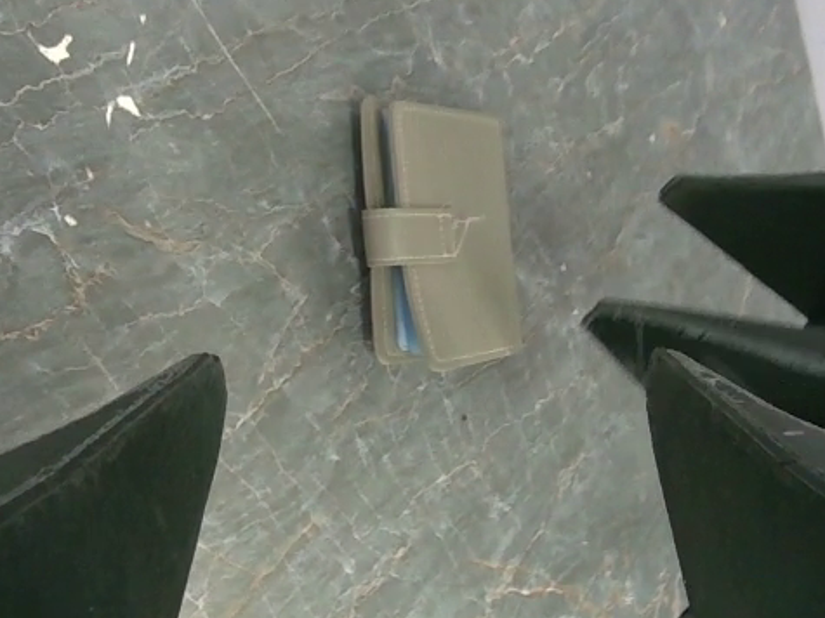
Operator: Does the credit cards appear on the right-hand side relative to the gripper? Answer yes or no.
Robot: No
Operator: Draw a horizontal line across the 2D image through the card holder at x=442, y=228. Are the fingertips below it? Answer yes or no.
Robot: Yes
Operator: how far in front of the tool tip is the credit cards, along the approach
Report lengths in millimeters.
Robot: 89 mm
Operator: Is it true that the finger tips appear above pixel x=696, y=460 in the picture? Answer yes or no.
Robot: Yes
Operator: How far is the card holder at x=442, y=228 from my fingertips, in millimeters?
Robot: 151 mm
